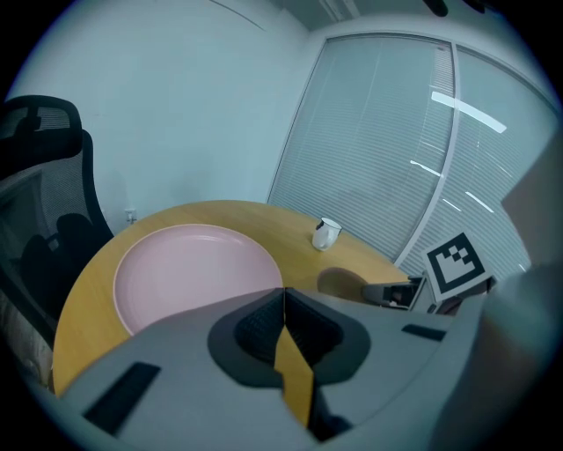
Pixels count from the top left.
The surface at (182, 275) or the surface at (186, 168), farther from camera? the surface at (186, 168)
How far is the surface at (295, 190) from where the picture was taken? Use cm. 103.4 cm
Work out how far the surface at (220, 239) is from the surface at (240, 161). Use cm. 91.2 cm
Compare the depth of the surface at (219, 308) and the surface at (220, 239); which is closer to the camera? the surface at (219, 308)
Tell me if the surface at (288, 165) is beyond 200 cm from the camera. no
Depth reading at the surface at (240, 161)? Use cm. 97.4 cm
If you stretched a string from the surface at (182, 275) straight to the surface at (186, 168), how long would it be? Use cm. 95.0 cm
